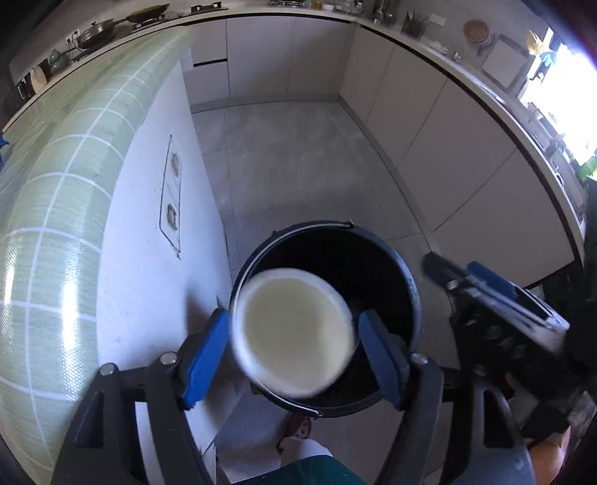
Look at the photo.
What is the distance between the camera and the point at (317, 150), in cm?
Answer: 127.0cm.
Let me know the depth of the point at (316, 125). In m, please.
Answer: 1.380m.
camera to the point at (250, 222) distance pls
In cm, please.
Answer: 103.0cm.
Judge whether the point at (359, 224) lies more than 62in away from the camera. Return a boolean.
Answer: False
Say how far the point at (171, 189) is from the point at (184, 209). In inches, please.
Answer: 2.5in.
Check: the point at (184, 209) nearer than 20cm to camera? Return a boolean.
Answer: False
